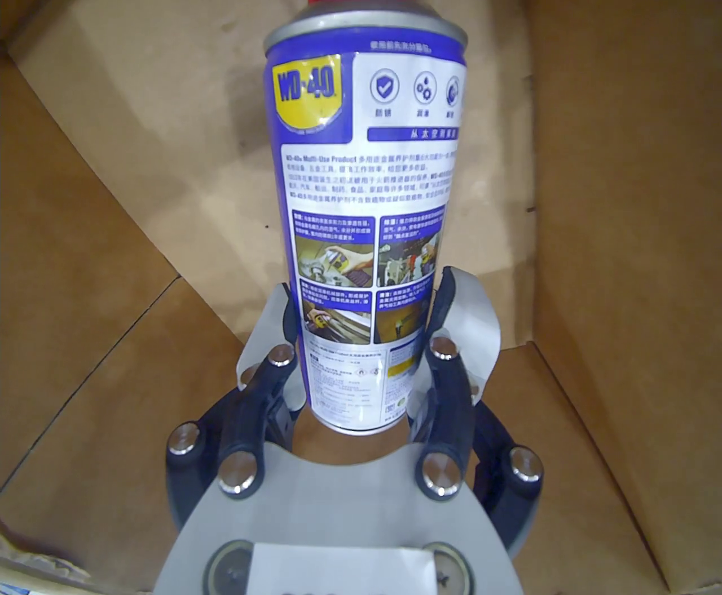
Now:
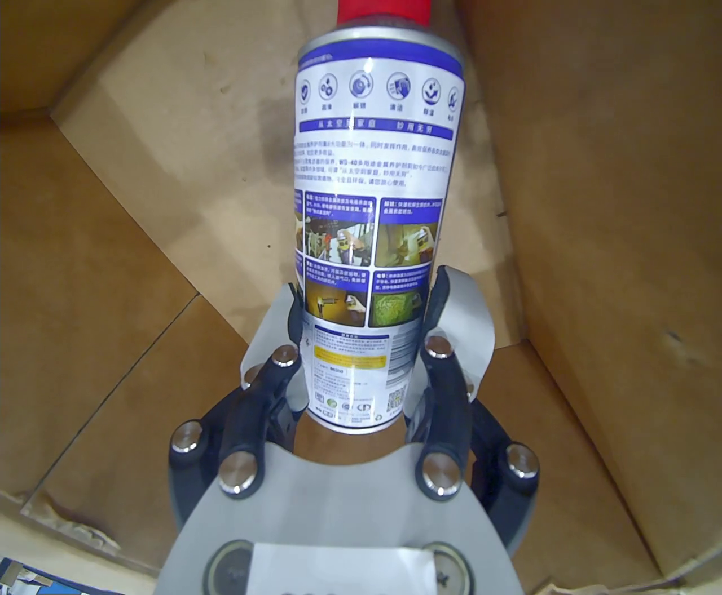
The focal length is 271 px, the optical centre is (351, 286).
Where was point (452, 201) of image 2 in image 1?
[480, 191]
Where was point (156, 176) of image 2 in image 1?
[133, 132]
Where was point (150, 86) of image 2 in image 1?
[134, 17]
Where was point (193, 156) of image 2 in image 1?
[181, 109]
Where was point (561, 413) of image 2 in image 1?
[567, 420]
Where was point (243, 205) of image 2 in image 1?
[239, 175]
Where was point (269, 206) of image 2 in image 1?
[271, 178]
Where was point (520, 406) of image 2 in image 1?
[525, 411]
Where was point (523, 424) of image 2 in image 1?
[528, 430]
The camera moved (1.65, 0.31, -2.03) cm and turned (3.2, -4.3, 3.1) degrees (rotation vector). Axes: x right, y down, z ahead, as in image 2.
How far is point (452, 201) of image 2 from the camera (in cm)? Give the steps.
Same point in image 1: (480, 191)
Lens distortion: small
Corrected for the turn = (480, 191) rotated by (-3.2, 4.3, -3.1) degrees = (498, 197)
Disparity in x = 498 - 452 = 46 px
Pixels from centre = 498 - 351 = 147 px
Depth = (focal length * move right - pixels from centre * move ahead) / disparity = (271 * 1.65 - 147 * (-2.03)) / 46 = (447.15 - (-298.41)) / 46 = 745.56 / 46 = 16.2 cm
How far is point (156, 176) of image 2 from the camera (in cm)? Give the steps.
Same point in image 1: (133, 132)
Lens distortion: too large to triangulate
Depth by eye ~ 15.8 cm
